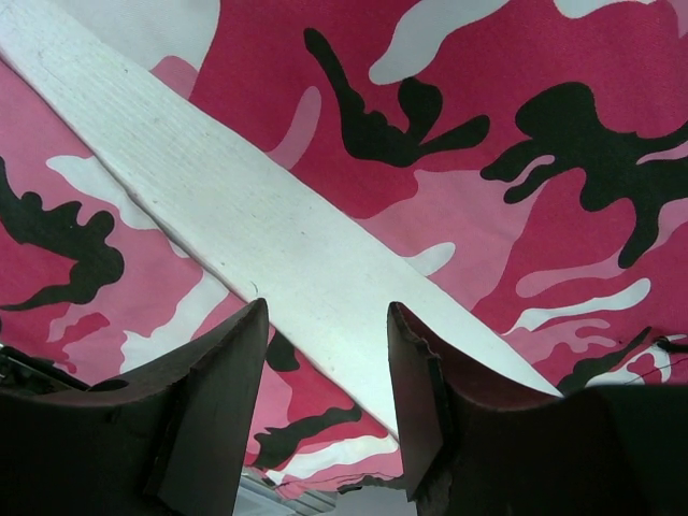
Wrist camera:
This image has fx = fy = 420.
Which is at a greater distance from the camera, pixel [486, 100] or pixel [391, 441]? pixel [391, 441]
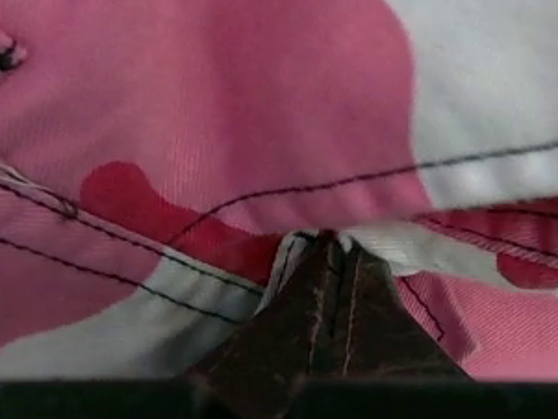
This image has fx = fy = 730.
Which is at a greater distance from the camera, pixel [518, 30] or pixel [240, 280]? pixel [240, 280]
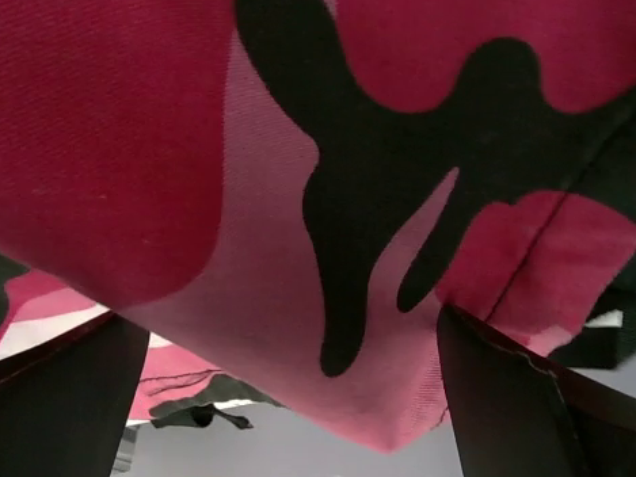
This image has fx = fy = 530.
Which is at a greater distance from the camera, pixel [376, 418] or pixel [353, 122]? pixel [376, 418]
